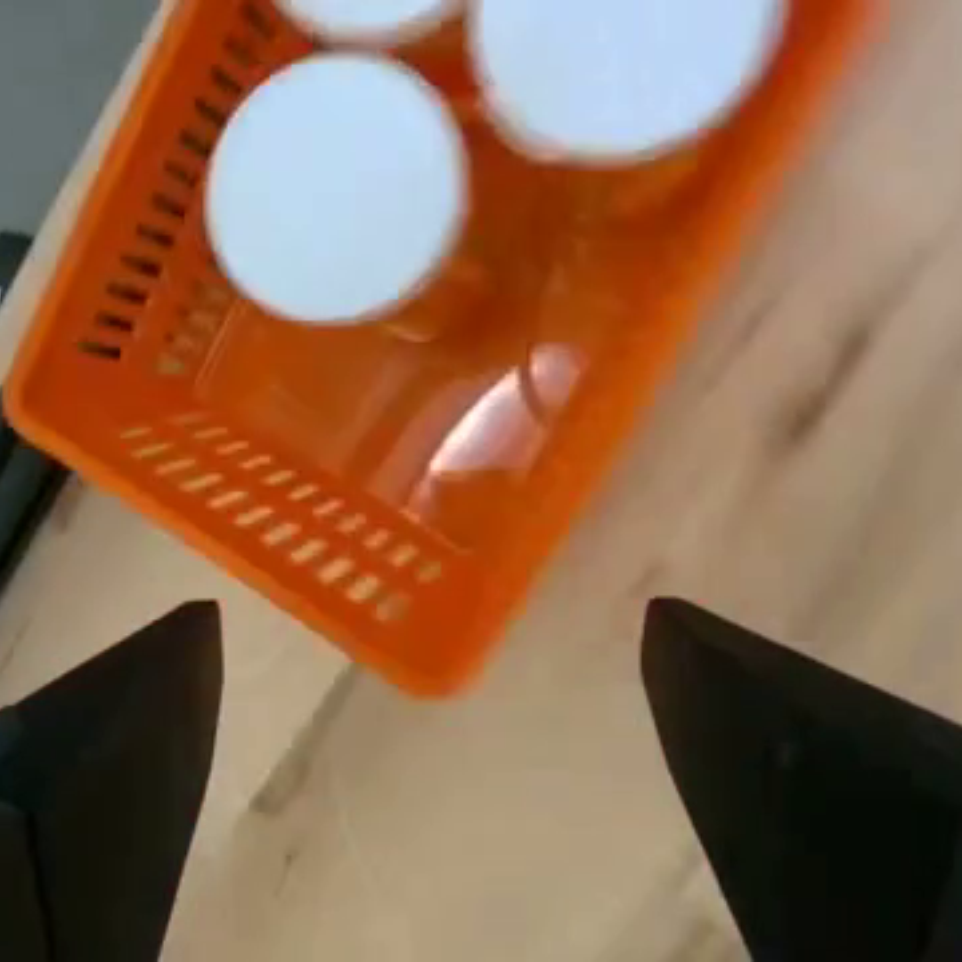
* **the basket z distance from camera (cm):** 21.0
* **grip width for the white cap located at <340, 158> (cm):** 4.5
